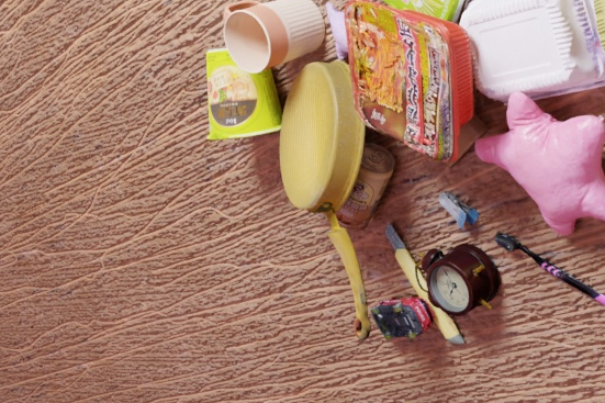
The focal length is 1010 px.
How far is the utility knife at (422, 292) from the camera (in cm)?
134.4
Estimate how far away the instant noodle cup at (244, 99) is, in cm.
139.0
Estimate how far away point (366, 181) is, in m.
1.30
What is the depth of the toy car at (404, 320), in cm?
136.3
